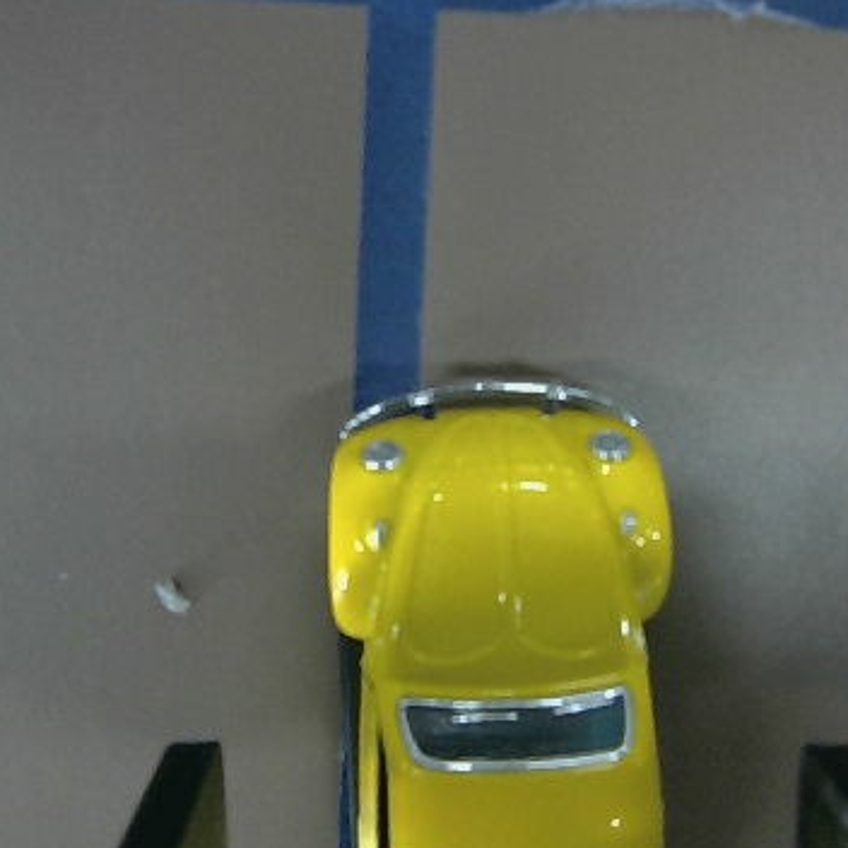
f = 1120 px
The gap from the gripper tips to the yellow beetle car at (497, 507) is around 4.4 centimeters.
